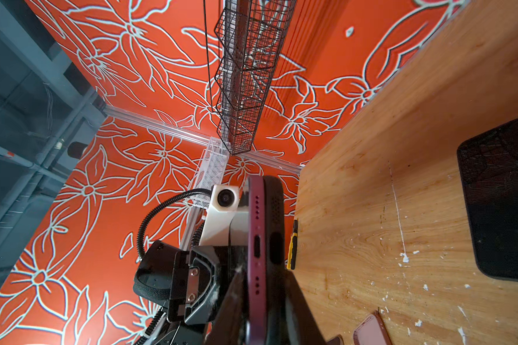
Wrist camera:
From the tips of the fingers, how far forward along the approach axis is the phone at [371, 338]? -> 10.7 cm
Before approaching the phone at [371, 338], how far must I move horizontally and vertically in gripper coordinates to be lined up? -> right by 17.7 cm, then down by 29.0 cm
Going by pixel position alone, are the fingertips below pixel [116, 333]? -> no
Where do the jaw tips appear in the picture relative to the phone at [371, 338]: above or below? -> above
